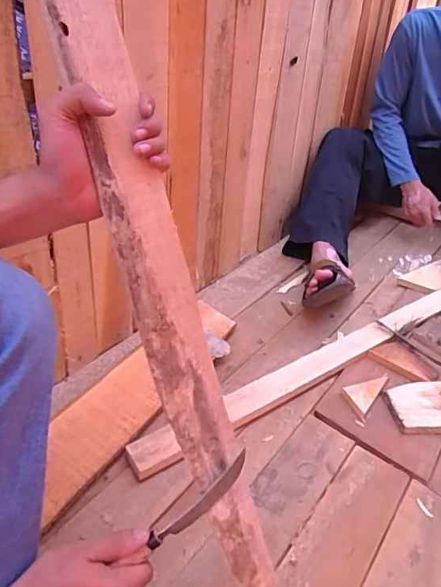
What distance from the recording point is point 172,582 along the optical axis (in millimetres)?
607

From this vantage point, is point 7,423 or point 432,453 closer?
point 7,423

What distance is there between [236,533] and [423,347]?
0.591m

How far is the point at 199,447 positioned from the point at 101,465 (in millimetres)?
299

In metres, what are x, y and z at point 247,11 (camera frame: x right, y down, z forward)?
(0.050, -0.532, 0.768)

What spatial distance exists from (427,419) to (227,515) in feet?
1.473

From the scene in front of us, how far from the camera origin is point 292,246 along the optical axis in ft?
3.765

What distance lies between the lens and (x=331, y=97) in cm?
114.9

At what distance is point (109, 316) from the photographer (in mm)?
851

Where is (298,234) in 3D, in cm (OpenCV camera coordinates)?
(20.3, -15.7, 114.2)

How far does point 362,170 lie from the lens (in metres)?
1.164

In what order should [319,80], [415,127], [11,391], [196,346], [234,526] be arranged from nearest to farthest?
[11,391]
[196,346]
[234,526]
[319,80]
[415,127]

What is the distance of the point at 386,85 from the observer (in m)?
1.214

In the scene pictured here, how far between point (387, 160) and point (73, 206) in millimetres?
1147

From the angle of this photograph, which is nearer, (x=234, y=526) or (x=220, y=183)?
(x=234, y=526)

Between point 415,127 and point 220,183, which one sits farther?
point 415,127

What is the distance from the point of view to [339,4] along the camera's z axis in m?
0.993

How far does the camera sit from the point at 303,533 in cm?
65.0

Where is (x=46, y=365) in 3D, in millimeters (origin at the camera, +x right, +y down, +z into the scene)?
(-148, 58, 406)

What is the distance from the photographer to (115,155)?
14.52 inches

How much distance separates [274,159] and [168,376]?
779 mm

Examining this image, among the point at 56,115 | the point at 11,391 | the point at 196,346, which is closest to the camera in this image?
the point at 56,115

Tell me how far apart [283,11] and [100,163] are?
2.322 ft
